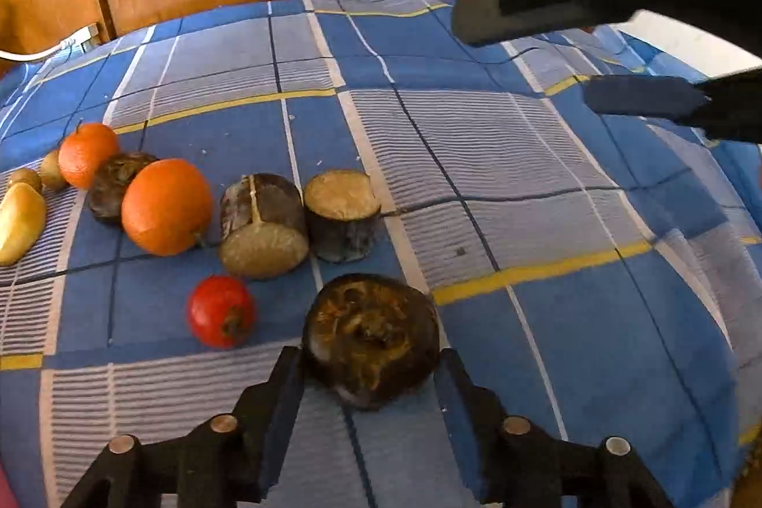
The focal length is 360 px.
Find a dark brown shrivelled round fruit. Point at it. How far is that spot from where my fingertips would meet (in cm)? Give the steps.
Where the fingertips would meet: at (367, 355), depth ≈ 13.1 cm
Dark brown shrivelled round fruit: at (372, 338), depth ≈ 10.8 cm
Forward = object depth − fingertip depth = 10.8 − 13.1 = -2.3 cm
Right of the fingertips ≈ 0.2 cm
Down from the fingertips ≈ -1.1 cm
Distance = √(forward² + right² + down²) = √((-2.3)² + 0.2² + (-1.1)²) = 2.6 cm
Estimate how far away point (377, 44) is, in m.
0.259
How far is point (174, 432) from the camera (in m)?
0.104
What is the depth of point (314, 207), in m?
0.134
